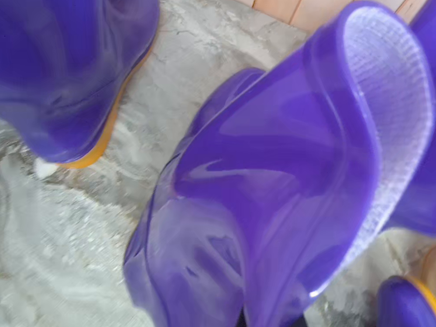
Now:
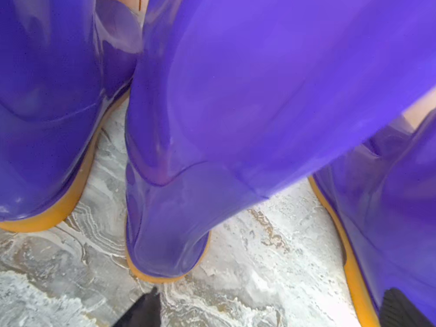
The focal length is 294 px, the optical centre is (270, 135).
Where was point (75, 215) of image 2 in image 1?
[108, 151]
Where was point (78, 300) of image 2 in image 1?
[118, 206]
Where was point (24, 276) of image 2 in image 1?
[82, 192]
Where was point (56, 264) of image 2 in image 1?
[100, 184]
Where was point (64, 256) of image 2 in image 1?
[105, 179]
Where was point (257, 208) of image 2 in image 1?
hidden
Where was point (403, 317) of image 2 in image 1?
on the gripper
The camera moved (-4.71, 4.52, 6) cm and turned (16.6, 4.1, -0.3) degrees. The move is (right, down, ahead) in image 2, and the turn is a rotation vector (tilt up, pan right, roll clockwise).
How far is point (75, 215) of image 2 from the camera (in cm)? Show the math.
Same point in image 1: (108, 151)
Lens distortion: small, but non-square pixels can throw off triangulation
Depth ≈ 22.1 cm
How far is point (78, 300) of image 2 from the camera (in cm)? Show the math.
Same point in image 1: (118, 206)
Lens distortion: small, but non-square pixels can throw off triangulation
Depth ≈ 19.2 cm
